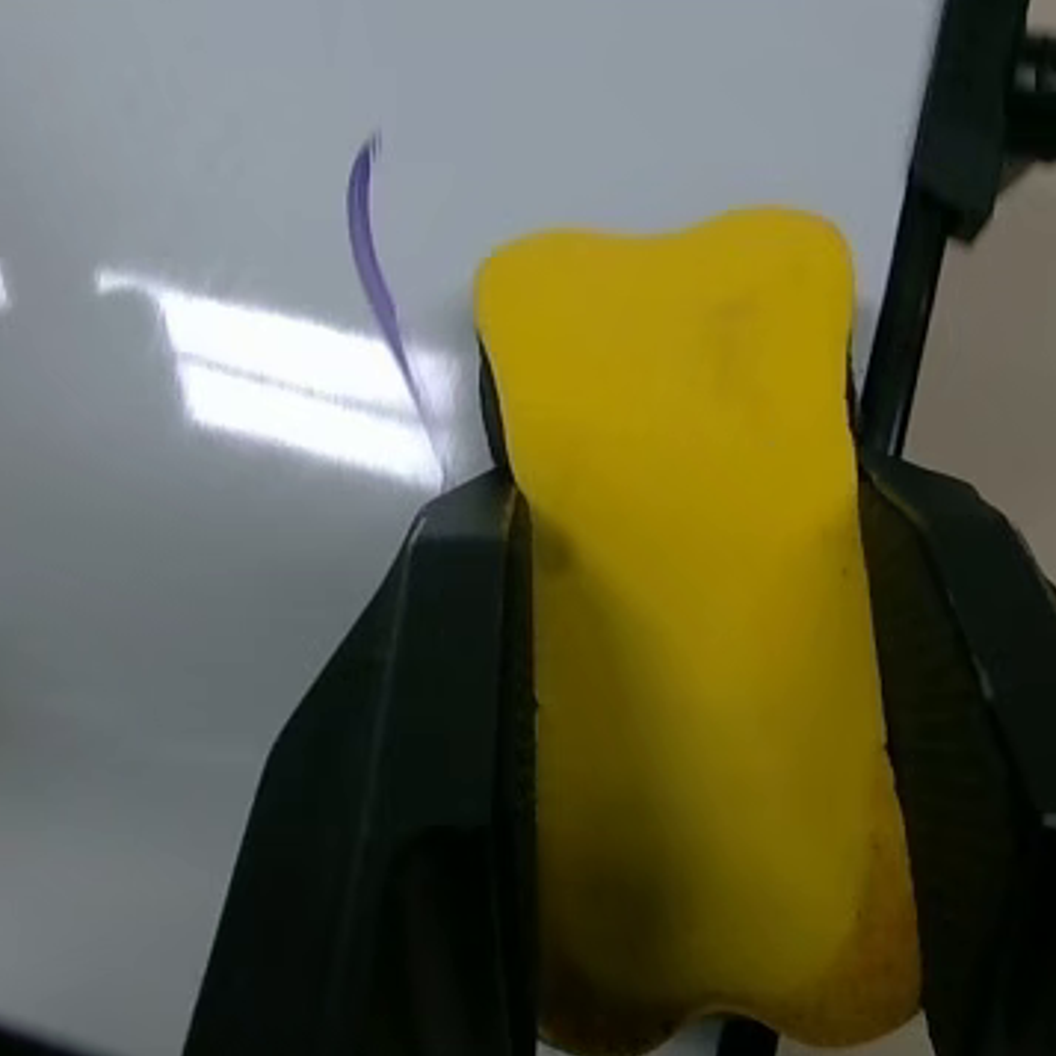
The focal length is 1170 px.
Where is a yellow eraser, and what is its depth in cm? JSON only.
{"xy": [714, 791], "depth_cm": 8.7}
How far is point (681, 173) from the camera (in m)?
0.127
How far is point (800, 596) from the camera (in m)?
0.092
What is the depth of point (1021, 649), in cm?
7.1
